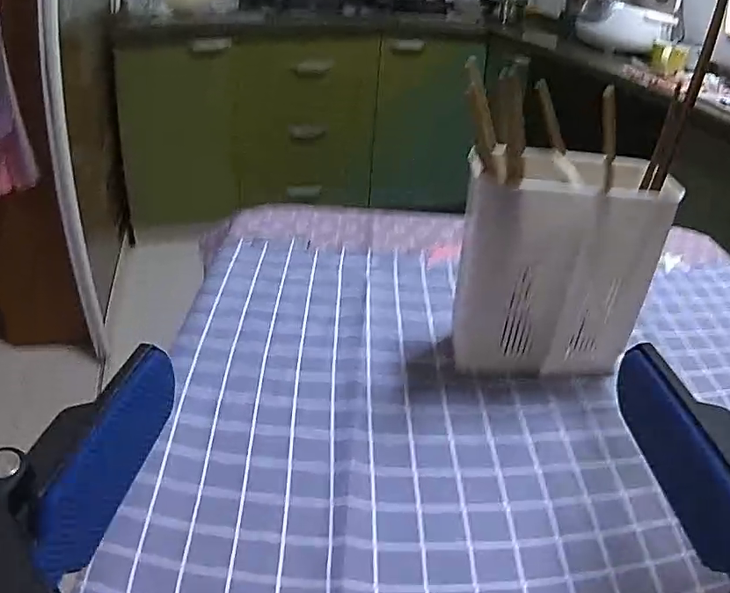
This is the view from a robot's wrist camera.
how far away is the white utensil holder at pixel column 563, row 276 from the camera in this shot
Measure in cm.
about 35.1 centimeters

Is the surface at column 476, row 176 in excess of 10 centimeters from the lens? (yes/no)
yes

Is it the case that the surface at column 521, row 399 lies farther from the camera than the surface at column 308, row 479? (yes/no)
yes

